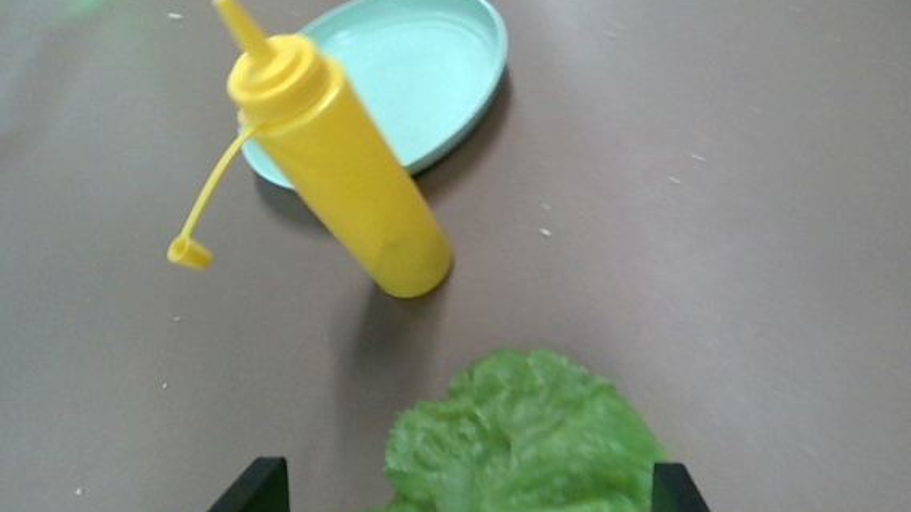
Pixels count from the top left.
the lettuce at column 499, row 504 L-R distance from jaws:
Right 4 millimeters
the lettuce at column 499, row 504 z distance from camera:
262 millimeters
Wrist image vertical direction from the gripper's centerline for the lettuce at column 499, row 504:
Down
